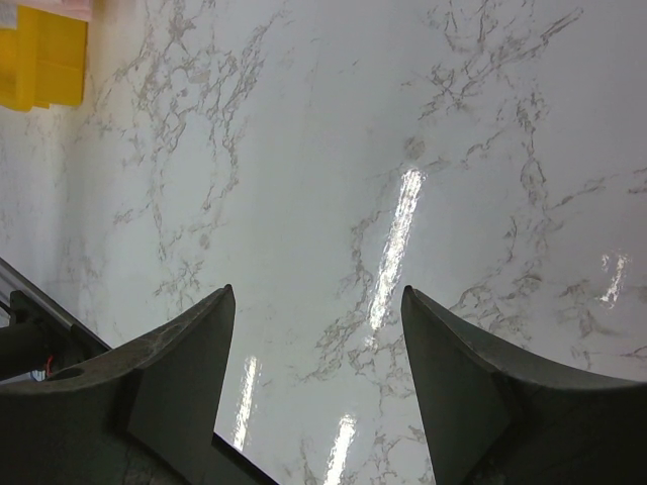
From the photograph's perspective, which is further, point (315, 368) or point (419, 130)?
point (315, 368)

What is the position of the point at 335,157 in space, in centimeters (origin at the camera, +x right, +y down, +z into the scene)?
(0.9, -5.7, 26.1)

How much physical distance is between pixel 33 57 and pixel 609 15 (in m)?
0.443

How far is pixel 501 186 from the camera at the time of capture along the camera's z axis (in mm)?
209

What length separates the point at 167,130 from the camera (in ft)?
1.147

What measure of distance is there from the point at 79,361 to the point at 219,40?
395 mm

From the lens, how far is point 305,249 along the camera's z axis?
0.282 metres

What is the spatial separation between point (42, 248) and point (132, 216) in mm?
211

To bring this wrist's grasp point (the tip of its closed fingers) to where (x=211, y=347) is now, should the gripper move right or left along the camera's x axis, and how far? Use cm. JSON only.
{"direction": "left", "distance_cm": 3.2}

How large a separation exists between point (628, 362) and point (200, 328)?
199mm

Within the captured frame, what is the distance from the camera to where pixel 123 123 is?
15.09 inches

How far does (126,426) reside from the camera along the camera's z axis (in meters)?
0.069

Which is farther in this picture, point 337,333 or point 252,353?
point 252,353

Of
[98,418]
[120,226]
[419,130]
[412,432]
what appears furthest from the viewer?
[120,226]

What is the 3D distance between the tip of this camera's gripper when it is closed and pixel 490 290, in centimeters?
11.7

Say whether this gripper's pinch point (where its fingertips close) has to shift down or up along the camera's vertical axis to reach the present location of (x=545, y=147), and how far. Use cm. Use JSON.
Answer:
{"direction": "up", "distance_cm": 6.9}

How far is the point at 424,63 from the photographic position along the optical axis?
0.224 m

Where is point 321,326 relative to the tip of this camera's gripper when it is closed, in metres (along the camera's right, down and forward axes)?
(0.002, 0.038, 0.132)

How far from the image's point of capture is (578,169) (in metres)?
0.189

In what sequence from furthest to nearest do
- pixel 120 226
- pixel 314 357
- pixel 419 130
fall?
pixel 120 226 → pixel 314 357 → pixel 419 130

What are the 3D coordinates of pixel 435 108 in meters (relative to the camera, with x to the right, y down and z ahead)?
(0.064, -0.076, 0.223)

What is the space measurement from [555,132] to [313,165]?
5.65 inches

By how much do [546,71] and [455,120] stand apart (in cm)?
4.8

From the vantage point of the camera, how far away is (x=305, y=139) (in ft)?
0.892

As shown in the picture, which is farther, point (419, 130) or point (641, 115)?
point (419, 130)

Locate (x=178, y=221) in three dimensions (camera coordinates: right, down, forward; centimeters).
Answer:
(-12.9, -2.0, 35.4)

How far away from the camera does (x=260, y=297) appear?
310 mm
